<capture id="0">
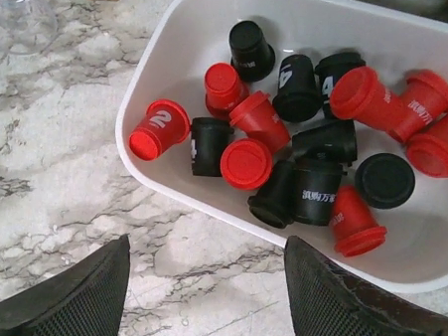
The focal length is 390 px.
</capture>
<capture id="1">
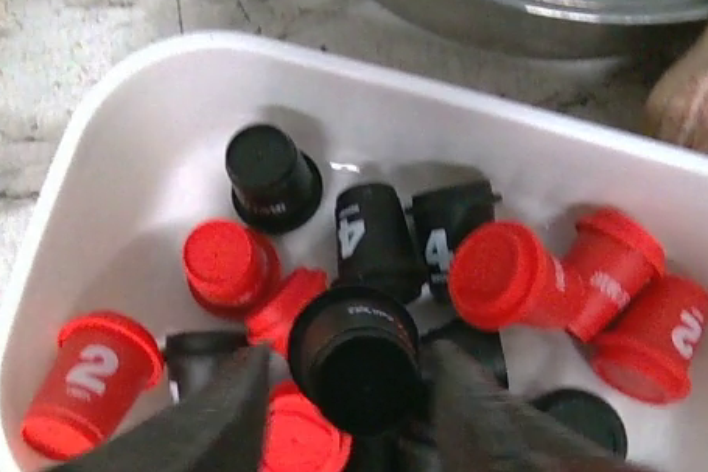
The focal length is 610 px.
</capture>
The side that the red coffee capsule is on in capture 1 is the left.
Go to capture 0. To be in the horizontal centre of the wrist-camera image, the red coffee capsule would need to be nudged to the left.
